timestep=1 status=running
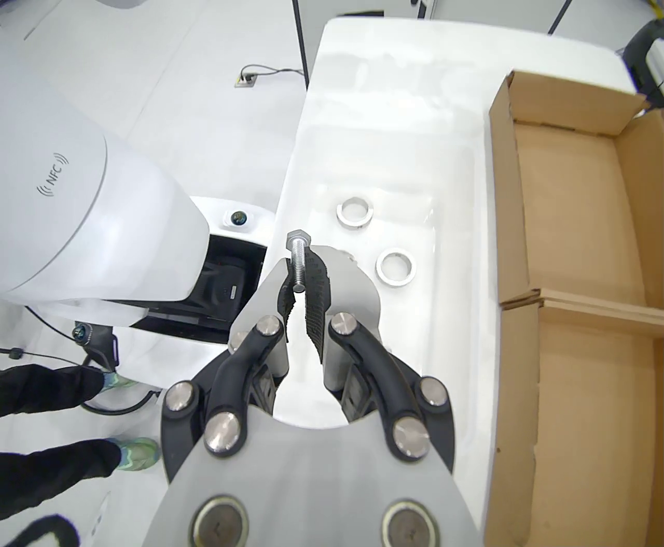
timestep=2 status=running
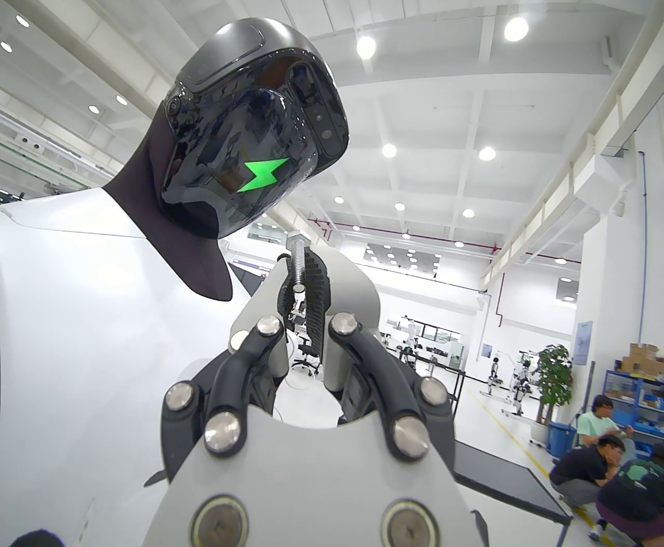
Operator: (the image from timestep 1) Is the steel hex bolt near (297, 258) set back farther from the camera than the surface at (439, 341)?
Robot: No
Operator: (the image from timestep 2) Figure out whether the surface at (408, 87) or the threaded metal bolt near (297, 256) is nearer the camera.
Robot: Of the threaded metal bolt near (297, 256) and the surface at (408, 87), the one in front from the camera's view is the threaded metal bolt near (297, 256).
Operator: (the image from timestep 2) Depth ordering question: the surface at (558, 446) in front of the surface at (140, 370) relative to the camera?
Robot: No
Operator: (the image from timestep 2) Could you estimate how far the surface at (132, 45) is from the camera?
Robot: From the lens, the surface at (132, 45) is about 355.3 centimeters away.
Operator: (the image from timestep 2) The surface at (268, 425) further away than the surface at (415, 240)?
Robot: No
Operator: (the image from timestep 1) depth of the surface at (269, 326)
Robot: The depth of the surface at (269, 326) is 8.7 centimeters.
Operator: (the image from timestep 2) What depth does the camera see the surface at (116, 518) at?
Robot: The surface at (116, 518) has a depth from the camera of 14.8 centimeters.
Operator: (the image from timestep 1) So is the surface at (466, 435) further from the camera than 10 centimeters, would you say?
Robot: Yes
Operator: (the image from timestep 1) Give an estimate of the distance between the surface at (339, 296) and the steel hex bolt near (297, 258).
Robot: Going straight from the surface at (339, 296) to the steel hex bolt near (297, 258) covers 3.7 centimeters.
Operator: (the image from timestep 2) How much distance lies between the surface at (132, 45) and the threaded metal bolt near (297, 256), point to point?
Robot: The Euclidean distance from the surface at (132, 45) to the threaded metal bolt near (297, 256) measures 553.3 centimeters.
